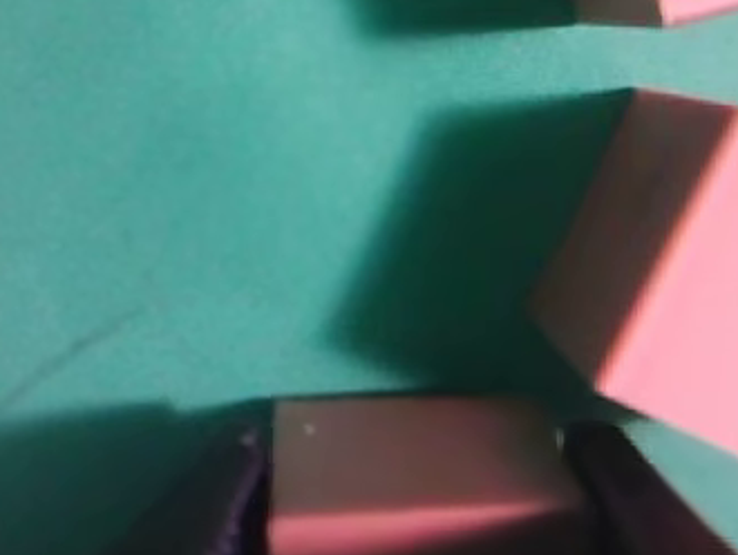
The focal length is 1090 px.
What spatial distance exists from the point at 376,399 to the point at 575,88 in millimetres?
44

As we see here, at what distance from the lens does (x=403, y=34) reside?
12.4 centimetres

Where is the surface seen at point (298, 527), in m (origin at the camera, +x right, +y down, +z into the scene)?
(-0.006, 0.022, 0.100)

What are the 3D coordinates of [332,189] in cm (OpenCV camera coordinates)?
(-0.4, -1.0, 12.8)

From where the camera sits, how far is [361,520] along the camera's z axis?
0.330ft

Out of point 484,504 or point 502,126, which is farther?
point 502,126

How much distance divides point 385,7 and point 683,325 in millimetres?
49

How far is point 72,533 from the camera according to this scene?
0.136m

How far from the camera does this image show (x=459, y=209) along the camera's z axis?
130mm

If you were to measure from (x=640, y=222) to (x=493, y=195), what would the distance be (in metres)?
0.024

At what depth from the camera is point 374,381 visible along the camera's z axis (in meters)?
0.134

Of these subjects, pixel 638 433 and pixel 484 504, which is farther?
pixel 638 433

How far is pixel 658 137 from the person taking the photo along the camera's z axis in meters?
0.114

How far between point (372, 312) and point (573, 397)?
0.090 ft

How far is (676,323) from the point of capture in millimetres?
104

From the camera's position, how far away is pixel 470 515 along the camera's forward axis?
10.1 centimetres

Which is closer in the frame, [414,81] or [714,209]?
[714,209]

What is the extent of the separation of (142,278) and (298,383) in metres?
0.022

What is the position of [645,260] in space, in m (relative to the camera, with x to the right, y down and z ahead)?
(0.027, -0.002, 0.106)

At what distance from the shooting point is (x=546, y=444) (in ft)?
0.382

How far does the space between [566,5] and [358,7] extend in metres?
0.024
